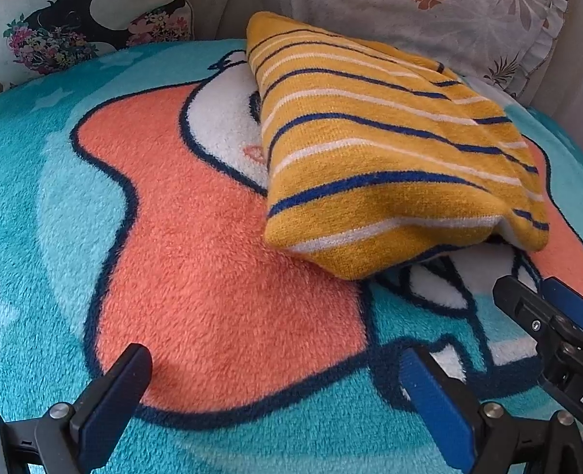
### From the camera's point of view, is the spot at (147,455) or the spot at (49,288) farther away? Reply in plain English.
I'd go with the spot at (49,288).

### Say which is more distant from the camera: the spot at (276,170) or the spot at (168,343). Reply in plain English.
It's the spot at (276,170).

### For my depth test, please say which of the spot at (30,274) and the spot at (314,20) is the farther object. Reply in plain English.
That would be the spot at (314,20).

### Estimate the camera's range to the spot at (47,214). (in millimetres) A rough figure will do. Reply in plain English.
Estimated at 148 mm.

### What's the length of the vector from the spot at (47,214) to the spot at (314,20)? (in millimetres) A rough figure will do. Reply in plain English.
My estimate is 392 mm.

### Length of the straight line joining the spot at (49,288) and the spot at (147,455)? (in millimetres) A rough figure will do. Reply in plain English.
Around 104 mm.

